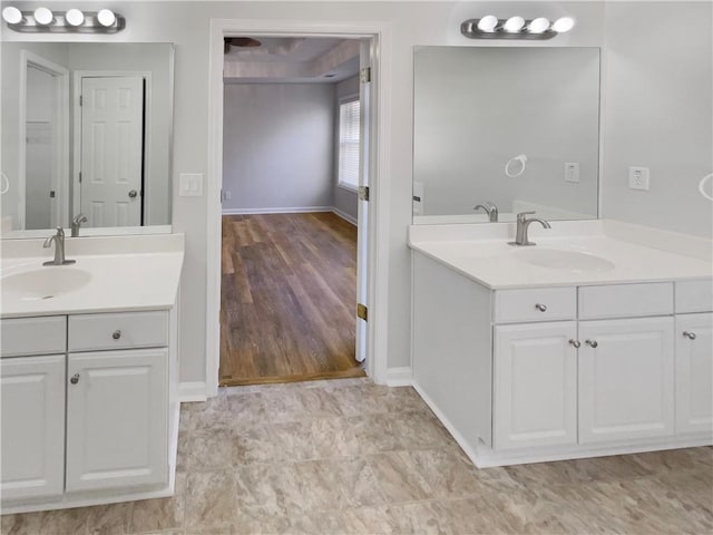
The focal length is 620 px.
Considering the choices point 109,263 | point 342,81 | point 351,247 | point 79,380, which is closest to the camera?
point 79,380

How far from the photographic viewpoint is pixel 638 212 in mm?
2990

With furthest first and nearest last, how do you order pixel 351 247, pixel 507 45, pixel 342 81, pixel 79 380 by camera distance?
pixel 342 81, pixel 351 247, pixel 507 45, pixel 79 380

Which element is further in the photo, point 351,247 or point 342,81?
point 342,81

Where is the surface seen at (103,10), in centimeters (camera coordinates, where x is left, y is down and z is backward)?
(110, -112, -270)

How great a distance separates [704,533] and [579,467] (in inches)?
19.6

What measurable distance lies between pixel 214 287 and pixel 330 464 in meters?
1.07

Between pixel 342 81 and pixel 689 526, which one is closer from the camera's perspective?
pixel 689 526

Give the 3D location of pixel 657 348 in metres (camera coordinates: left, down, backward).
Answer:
(-1.16, 0.31, -2.38)

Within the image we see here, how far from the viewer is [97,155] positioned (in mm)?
2836

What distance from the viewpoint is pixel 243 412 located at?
2.92 metres

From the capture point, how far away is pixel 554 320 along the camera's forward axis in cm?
230

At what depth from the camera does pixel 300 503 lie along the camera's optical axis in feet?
7.11

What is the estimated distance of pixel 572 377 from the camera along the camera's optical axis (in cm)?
233

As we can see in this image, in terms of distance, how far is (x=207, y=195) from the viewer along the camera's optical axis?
2949 mm

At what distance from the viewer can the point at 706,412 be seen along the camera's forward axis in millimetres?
2469

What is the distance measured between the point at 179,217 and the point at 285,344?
1.35 metres

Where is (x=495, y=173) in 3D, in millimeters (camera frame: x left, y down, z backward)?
(-718, -487, -3209)

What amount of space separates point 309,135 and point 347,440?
913cm

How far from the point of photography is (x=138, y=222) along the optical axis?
2889 mm

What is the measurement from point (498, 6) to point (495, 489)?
2.29 metres

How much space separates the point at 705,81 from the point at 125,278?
8.09 feet

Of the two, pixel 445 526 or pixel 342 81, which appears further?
pixel 342 81
